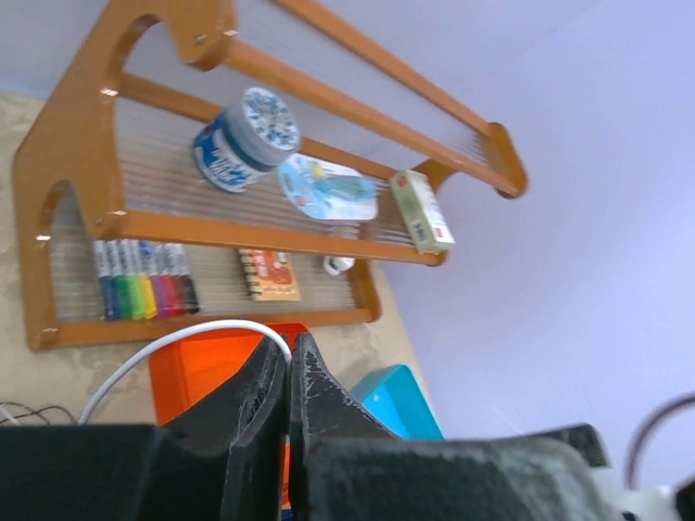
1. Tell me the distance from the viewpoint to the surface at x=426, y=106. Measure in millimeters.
501 millimeters
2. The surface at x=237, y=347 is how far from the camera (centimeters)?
53.9 centimeters
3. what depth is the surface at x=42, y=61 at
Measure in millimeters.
435 millimeters
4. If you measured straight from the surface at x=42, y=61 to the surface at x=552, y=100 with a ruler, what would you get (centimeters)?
69.5 centimeters
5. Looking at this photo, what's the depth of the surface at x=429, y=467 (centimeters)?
3.2 centimeters
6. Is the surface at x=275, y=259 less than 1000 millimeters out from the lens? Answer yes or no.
Yes
